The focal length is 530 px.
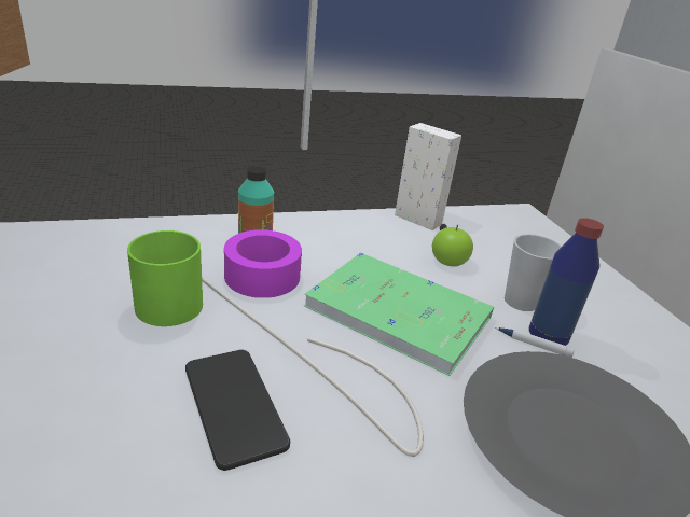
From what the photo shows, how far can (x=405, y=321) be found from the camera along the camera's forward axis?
69.3cm

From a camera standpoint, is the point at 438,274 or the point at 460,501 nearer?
the point at 460,501

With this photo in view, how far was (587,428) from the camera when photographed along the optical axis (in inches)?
23.11

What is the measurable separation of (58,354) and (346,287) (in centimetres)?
36.3

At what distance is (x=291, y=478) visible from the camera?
499 mm

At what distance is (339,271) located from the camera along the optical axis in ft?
2.557

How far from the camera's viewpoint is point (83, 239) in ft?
2.696

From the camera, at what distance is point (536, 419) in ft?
1.937

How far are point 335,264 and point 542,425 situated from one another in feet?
1.258

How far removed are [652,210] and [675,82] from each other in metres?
0.208

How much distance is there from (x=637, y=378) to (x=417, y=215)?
0.448 m

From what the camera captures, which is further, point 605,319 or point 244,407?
point 605,319

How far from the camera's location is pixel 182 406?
0.560 m

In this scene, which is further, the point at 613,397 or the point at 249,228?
the point at 249,228

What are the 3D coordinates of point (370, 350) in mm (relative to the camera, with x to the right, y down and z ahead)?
(32, 115, 668)

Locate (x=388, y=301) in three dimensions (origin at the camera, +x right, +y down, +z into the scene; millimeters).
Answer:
(60, 58, 729)

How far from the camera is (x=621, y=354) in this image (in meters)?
0.713

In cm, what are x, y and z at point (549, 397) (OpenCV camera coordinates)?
(23.8, 16.2, 62.2)

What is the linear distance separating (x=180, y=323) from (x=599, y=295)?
62.8 cm

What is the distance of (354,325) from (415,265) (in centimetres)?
20.5

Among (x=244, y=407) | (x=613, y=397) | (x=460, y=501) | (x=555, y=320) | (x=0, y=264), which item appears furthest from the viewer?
(x=0, y=264)

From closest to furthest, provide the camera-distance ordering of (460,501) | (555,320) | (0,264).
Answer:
(460,501), (555,320), (0,264)

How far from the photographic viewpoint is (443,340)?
2.186 feet
